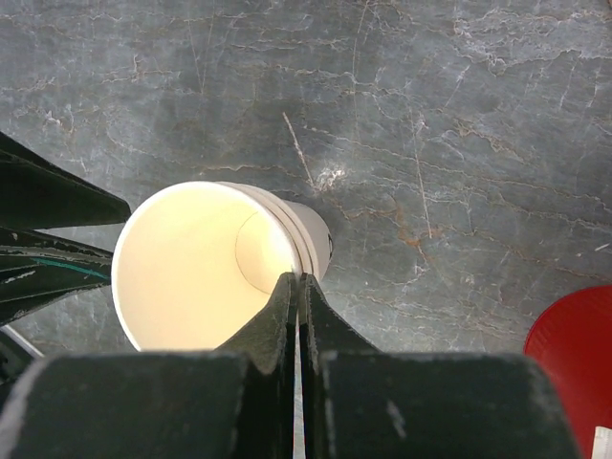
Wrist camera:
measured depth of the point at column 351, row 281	28.5 centimetres
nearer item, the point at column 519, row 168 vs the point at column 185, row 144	the point at column 519, row 168
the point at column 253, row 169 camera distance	30.0 centimetres
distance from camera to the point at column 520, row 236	24.7 centimetres
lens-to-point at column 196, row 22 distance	30.4 centimetres
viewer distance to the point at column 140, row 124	33.0 centimetres
